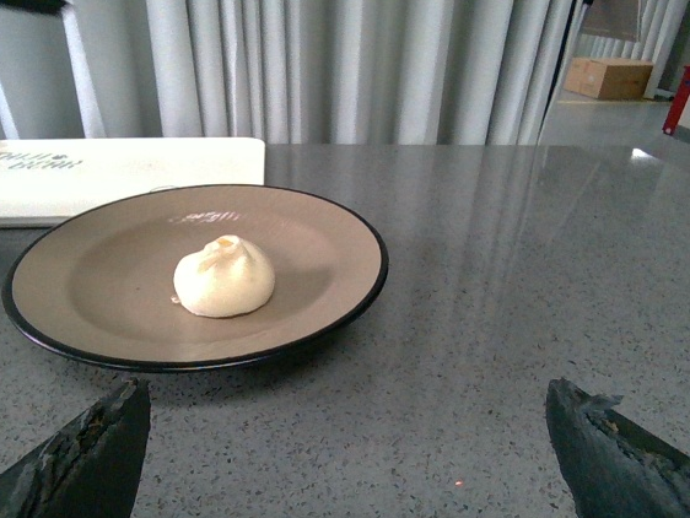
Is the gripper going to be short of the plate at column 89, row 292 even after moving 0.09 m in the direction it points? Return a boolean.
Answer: true
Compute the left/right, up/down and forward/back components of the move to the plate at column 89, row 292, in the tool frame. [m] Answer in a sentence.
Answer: In the end effector's own frame, reaching the plate at column 89, row 292 takes a move of 0.137 m left, 0.085 m down and 0.180 m forward.
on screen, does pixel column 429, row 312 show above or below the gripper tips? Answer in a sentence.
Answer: Pixel column 429, row 312 appears above the gripper tips in the frame.
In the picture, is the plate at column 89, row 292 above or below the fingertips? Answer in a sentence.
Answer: In the picture, the plate at column 89, row 292 is above the fingertips.
